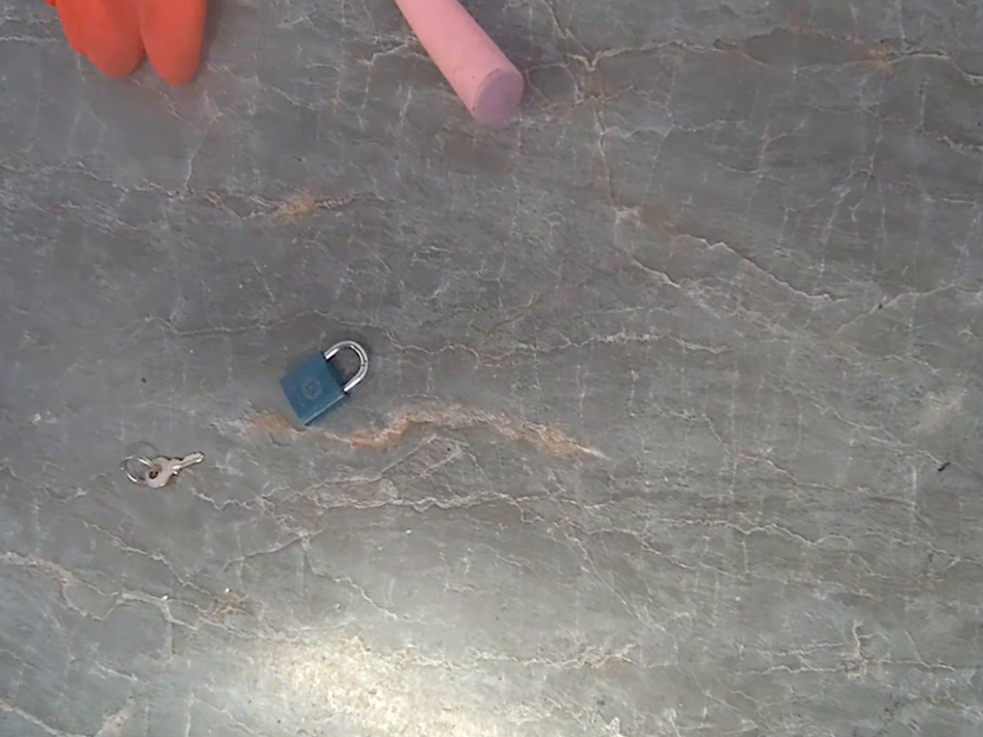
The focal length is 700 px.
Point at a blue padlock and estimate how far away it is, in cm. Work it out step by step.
Location: (311, 388)
Edges: (290, 406), (366, 349)
Size in pixels = √((366 − 290)² + (406 − 349)²) = 95 px
Actual size ≈ 4.3 cm
Depth = focal length × actual size / size in pixels = 700 × 4.3 / 95 = 31.7 cm
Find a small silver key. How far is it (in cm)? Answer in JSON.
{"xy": [152, 470], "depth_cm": 35.2}
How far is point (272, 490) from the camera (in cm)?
34.3
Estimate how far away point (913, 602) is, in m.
0.297
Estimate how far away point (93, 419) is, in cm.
35.8
